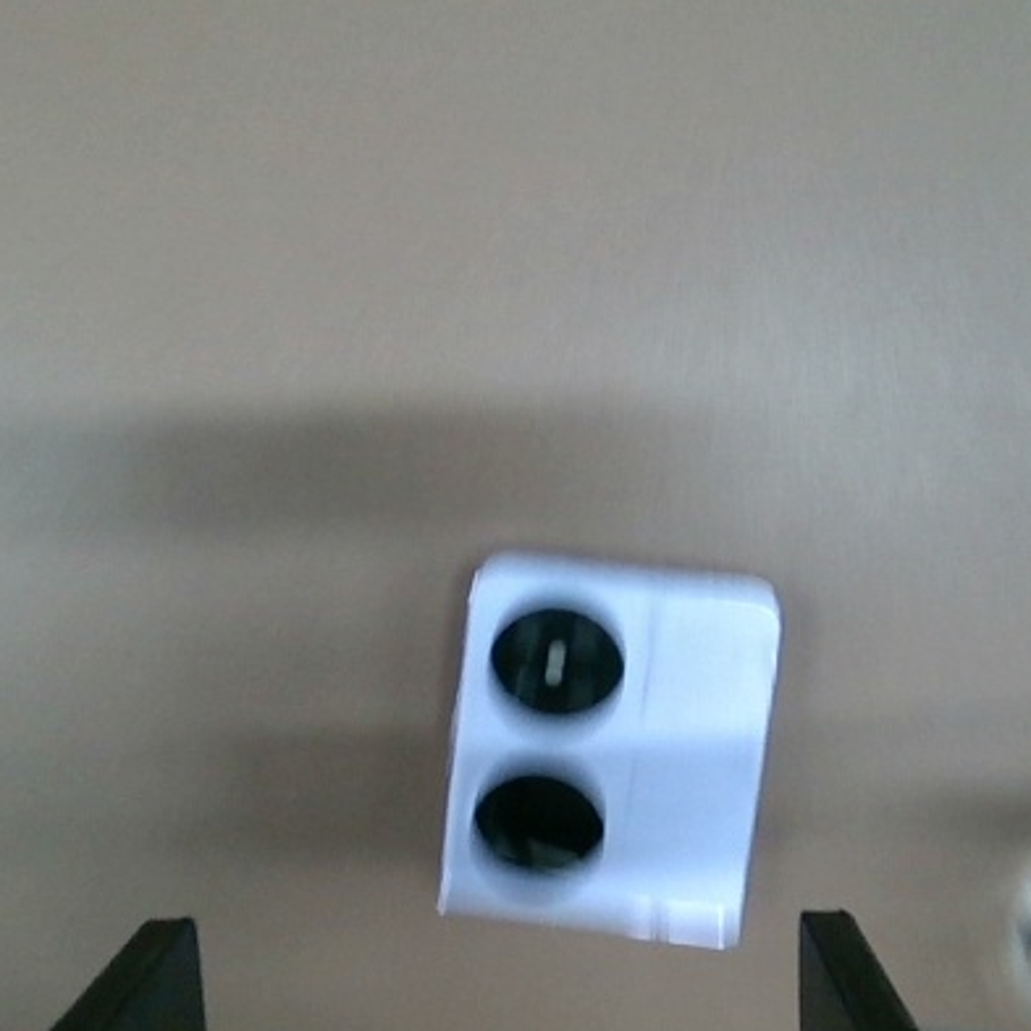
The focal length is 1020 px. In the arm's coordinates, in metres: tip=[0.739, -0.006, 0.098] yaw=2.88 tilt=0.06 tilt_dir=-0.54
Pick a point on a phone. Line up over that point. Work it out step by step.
Phone: pixel (607, 748)
Going straight down, the gripper lands at: (539, 771)
Gap right in the image ~ 0.016 m
Gap up in the image ~ 0.005 m
Image right, in the arm's axes = (cos(yaw), sin(yaw)) = (cos(2.88), sin(2.88)) = (-0.966, 0.259)
Image up, in the arm's axes = (-sin(yaw), cos(yaw)) = (-0.259, -0.966)
Move = gap right * image right + gap up * image up = 0.016 * (-0.966, 0.259) + 0.005 * (-0.259, -0.966) = (-0.017, -0.001) m
Target = tip + move = (0.739, -0.006) + (-0.017, -0.001) = (0.722, -0.007) m
Length of the move = sqrt((-0.017)**2 + (-0.001)**2) = 0.017 m
Lined up before moving (within 0.02 m)? 0.017 < 0.02, so yes
